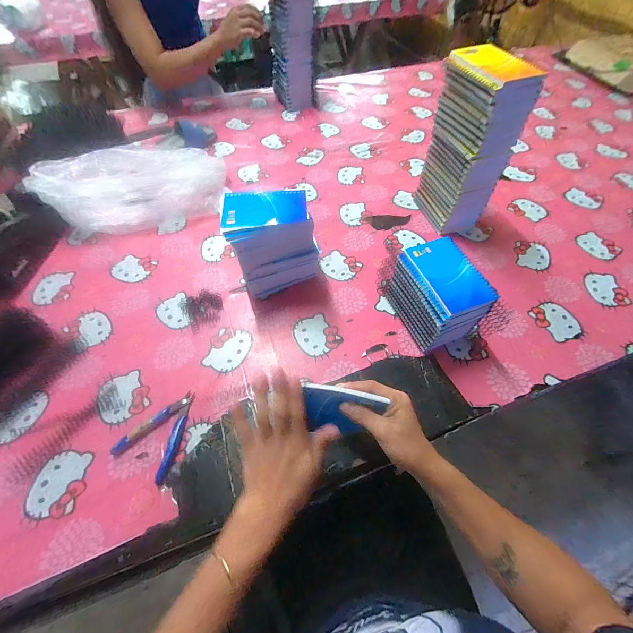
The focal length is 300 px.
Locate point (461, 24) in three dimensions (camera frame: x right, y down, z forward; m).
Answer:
(0.850, -1.713, 1.736)

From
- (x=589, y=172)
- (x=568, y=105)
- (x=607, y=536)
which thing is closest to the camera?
(x=589, y=172)

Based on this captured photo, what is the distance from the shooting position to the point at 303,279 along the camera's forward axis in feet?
1.857

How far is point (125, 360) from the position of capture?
52.4cm

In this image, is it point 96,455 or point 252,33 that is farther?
point 252,33

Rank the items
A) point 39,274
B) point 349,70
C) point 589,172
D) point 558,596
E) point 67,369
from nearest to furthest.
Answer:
point 558,596 → point 67,369 → point 39,274 → point 589,172 → point 349,70

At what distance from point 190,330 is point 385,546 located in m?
0.504

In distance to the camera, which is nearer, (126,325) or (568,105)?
(126,325)

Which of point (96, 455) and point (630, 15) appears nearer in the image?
point (96, 455)

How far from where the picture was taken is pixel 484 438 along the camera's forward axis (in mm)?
1321

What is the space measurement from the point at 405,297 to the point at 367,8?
95.75 inches

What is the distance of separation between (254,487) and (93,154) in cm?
86.7

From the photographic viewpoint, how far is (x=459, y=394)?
1.566ft

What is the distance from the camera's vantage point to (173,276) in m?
0.624

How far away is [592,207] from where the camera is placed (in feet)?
2.399

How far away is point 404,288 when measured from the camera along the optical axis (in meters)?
0.500

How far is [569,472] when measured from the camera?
3.925ft

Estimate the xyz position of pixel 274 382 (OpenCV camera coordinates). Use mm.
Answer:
(-49, 77, 360)

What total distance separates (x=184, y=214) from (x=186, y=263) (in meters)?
0.133

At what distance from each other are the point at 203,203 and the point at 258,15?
0.599 metres

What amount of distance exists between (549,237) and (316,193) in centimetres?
54.6

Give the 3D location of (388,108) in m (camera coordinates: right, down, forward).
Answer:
(0.249, -0.714, 1.028)

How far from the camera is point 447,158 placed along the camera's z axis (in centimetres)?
58.5
